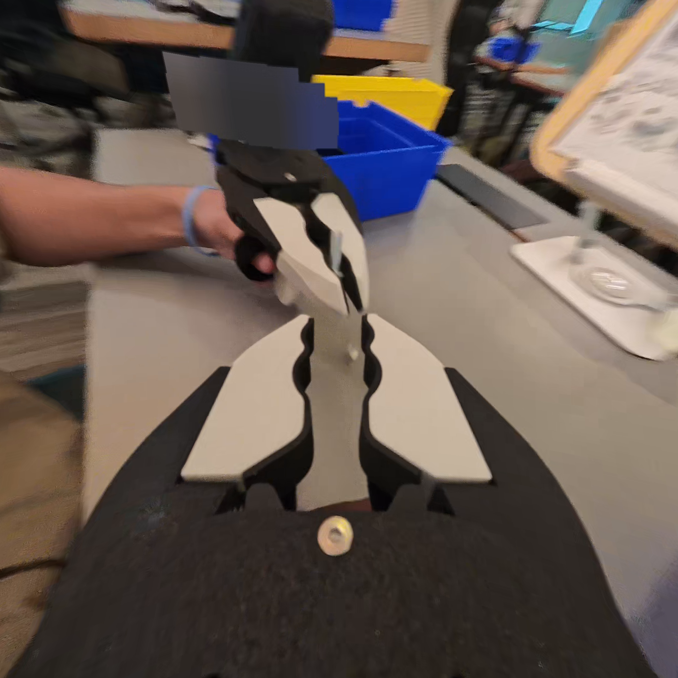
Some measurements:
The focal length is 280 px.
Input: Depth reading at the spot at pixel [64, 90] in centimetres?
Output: around 137.3 centimetres
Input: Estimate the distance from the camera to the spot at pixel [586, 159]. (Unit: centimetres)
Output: around 31.1 centimetres
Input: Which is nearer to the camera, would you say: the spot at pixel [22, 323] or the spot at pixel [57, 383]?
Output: the spot at pixel [57, 383]
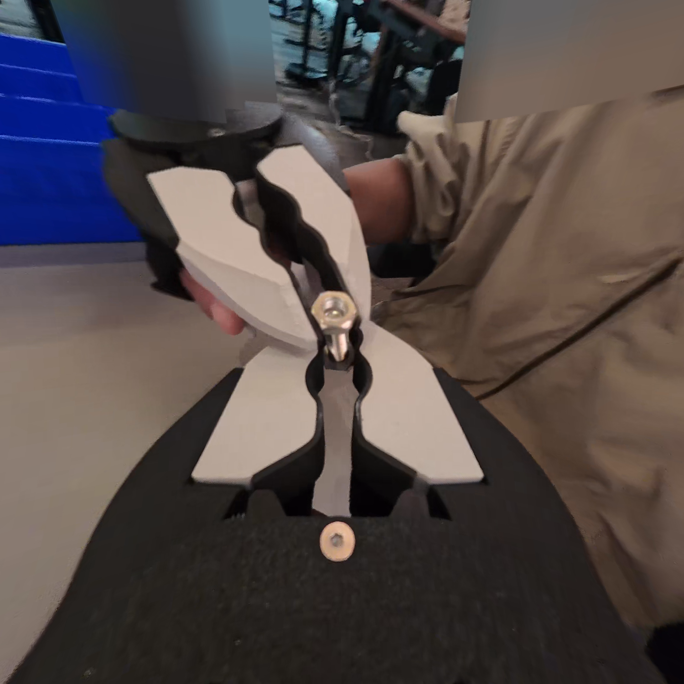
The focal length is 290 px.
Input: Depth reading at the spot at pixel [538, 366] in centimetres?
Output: around 32.7 centimetres
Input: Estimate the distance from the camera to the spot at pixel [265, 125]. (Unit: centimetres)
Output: around 12.9 centimetres
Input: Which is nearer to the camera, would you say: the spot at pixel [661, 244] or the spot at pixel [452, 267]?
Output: the spot at pixel [661, 244]
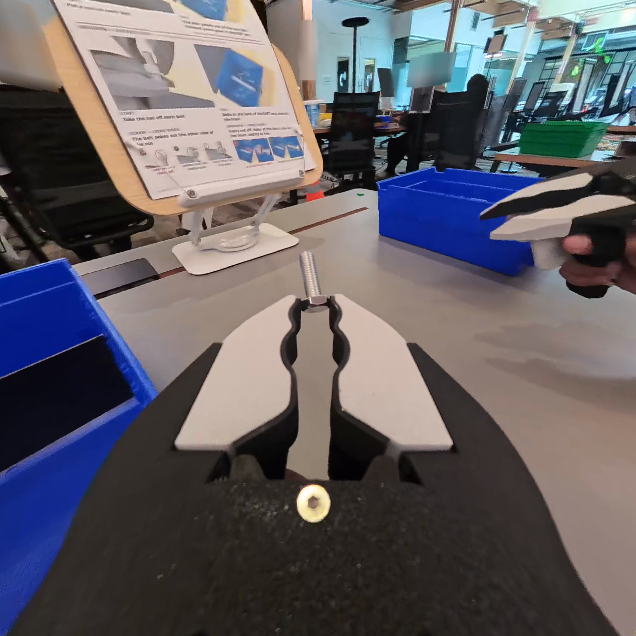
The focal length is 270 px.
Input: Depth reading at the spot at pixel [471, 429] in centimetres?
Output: around 6.6 centimetres
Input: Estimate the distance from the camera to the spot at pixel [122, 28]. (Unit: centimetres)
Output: around 33.6 centimetres
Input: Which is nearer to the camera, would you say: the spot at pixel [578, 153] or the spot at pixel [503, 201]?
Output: the spot at pixel [503, 201]
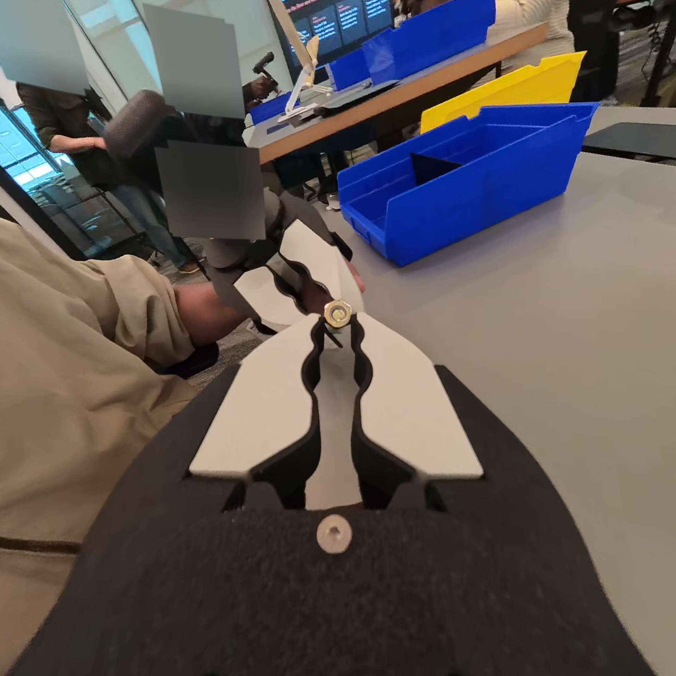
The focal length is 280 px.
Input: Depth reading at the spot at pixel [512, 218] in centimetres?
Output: around 41.1 centimetres
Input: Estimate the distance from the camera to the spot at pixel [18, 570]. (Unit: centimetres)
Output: around 21.1 centimetres
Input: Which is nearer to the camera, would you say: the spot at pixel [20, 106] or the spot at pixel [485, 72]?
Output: the spot at pixel [485, 72]
